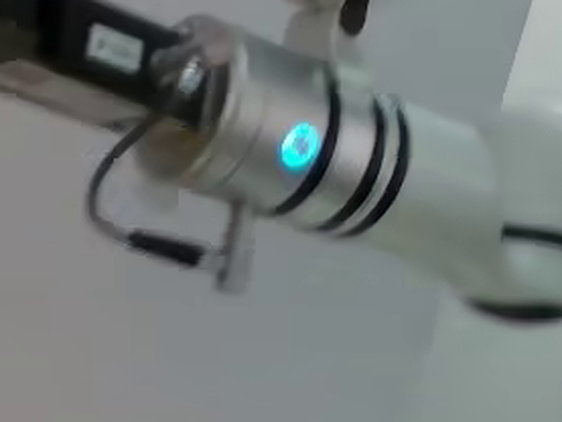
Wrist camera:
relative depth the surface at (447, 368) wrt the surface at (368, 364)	1593 mm
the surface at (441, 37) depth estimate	820 mm
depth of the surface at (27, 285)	832 mm
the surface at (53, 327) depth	829 mm
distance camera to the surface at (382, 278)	812 mm
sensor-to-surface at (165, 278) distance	825 mm
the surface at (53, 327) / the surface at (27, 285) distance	34 mm
